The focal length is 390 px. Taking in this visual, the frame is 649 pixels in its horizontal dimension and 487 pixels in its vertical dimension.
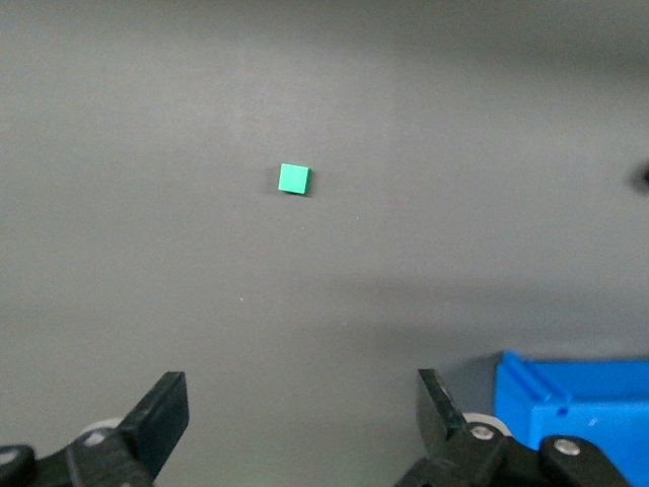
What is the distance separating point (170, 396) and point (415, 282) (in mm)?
485

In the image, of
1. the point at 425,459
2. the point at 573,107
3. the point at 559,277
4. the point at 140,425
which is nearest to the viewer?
the point at 425,459

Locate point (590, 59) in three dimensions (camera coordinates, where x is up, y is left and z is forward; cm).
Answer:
(25.3, -35.4, 52.4)

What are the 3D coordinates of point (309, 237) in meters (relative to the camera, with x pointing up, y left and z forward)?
(0.015, 0.026, 0.576)

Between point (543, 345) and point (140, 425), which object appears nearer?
point (140, 425)

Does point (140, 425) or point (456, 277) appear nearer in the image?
point (140, 425)

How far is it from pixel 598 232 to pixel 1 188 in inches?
34.39

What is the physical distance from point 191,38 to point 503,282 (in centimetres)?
56.1

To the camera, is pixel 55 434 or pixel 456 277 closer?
pixel 456 277

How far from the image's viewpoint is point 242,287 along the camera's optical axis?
59.1 cm

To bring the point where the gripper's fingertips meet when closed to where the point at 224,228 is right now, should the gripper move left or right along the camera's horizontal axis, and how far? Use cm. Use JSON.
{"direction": "left", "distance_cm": 14.0}

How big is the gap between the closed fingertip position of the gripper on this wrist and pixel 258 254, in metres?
0.431

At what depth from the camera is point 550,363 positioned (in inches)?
23.33

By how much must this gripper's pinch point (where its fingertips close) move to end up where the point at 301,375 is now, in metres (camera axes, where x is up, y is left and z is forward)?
(-0.138, 0.030, 0.451)

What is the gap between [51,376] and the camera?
24.57 inches

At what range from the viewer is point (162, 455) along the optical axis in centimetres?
13.0

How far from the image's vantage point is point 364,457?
639 millimetres

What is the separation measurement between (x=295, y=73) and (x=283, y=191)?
0.161m

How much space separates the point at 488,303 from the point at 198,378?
0.464 m

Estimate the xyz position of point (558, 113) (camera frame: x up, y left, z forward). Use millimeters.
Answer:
(186, -318, 537)

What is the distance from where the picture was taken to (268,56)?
0.531m

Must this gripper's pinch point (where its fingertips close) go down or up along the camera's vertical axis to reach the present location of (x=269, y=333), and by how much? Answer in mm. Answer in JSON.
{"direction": "down", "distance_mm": 69}

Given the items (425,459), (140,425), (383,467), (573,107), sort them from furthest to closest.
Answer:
(383,467)
(573,107)
(140,425)
(425,459)

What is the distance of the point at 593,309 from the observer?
588 millimetres

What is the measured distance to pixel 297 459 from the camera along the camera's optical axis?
64.3cm

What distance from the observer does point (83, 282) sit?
59.5 cm

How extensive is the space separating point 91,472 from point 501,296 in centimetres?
58.8
